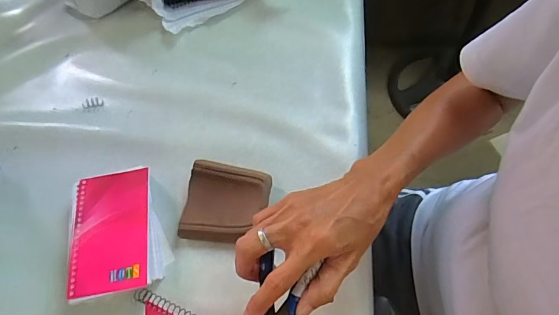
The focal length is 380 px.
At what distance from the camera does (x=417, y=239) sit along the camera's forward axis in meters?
0.515

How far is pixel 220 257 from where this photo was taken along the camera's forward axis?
0.405m

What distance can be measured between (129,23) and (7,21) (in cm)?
21.2

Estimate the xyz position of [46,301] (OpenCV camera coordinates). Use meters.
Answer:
(-0.241, 0.150, 0.393)

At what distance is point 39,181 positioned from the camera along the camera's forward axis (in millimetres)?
466

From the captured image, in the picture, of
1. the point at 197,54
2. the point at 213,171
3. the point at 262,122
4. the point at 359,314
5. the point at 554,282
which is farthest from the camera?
the point at 197,54

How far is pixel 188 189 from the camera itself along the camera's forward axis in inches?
16.62

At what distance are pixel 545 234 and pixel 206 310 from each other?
299 millimetres

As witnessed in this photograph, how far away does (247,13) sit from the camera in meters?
0.570

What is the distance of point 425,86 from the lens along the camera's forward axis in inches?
58.96

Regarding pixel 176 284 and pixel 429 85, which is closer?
pixel 176 284

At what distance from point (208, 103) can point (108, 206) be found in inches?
6.98

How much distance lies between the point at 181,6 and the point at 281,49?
0.607ft

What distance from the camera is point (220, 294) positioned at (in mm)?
384

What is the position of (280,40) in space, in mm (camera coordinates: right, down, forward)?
(1, -169, 548)

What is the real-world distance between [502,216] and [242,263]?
22.1cm

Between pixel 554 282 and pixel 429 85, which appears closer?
pixel 554 282

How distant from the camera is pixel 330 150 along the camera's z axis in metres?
0.451

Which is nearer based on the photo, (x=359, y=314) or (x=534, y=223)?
(x=534, y=223)

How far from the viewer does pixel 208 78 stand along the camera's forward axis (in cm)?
52.2

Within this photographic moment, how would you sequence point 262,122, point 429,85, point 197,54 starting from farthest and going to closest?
1. point 429,85
2. point 197,54
3. point 262,122

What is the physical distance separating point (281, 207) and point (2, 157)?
0.391 meters

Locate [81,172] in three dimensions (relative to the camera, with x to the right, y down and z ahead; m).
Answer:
(-0.243, 0.018, 0.465)
